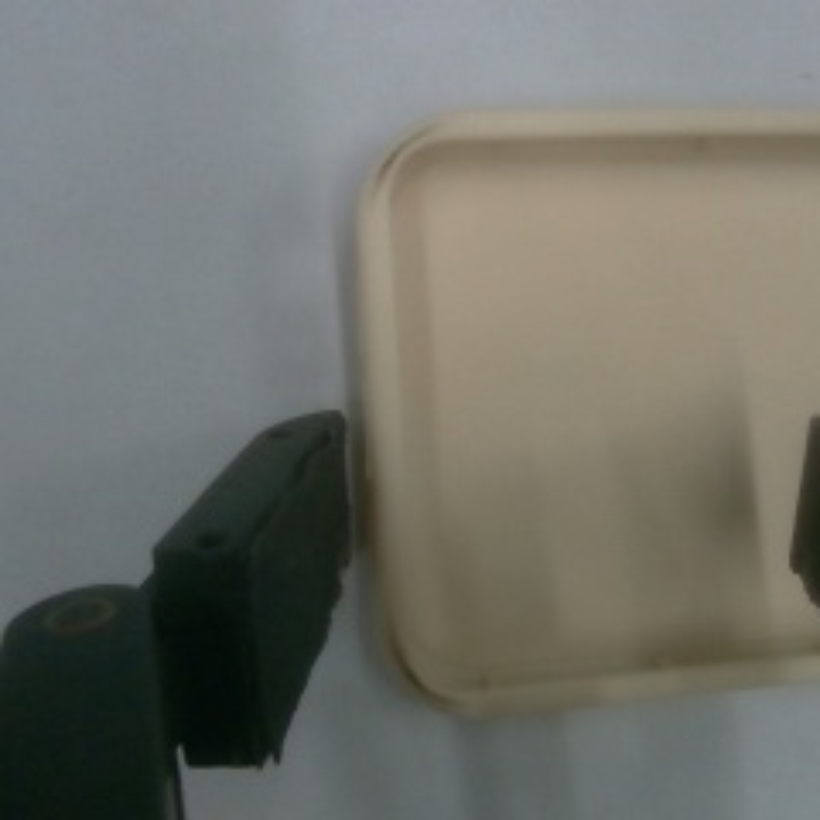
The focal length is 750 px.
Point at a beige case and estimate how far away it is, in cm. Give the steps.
Location: (657, 281)
Opposite edges: (794, 114), (794, 678)
Size in pixels = 678 - 114 = 564 px
Physical size ≈ 8.9 cm
Distance from the camera = focal length · physical size / size in pixels = 750 · 8.9 / 564 = 11.8 cm
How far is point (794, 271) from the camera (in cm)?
11.7
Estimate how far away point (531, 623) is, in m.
0.11
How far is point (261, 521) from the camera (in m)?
0.07
